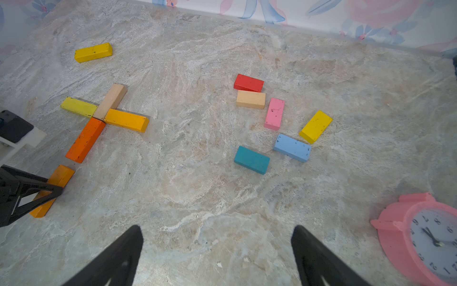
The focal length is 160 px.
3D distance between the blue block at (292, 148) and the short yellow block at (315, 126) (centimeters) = 6
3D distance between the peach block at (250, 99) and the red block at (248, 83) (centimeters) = 4
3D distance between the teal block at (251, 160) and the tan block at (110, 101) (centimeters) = 33
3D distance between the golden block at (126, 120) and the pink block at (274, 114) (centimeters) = 31
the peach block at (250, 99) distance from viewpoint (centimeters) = 34
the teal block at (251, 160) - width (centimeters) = 3
